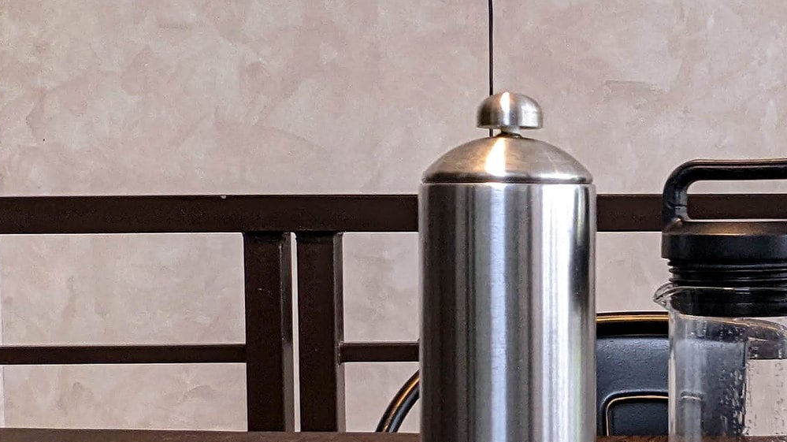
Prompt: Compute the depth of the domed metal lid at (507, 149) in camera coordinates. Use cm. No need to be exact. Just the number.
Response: 94

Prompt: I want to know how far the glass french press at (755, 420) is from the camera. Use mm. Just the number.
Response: 1031

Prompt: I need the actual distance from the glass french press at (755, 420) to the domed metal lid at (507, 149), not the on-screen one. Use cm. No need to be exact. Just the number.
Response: 19

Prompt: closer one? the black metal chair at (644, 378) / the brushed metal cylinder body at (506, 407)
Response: brushed metal cylinder body

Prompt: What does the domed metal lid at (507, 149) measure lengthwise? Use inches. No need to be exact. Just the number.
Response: 3

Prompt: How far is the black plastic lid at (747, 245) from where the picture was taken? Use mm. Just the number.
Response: 934

